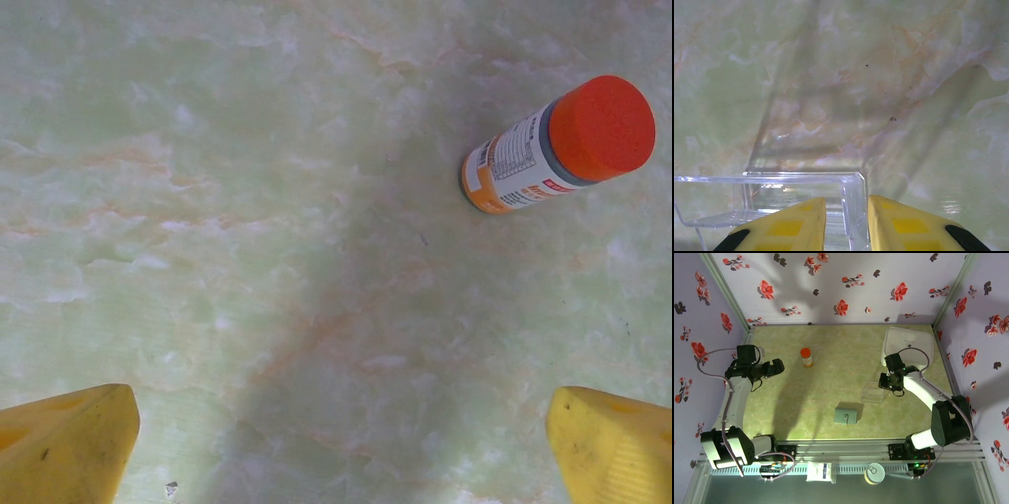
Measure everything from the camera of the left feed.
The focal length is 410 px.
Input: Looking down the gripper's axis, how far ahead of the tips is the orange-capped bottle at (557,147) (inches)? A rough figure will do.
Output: About 6 inches
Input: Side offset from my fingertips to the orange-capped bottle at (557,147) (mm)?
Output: Right: 113 millimetres
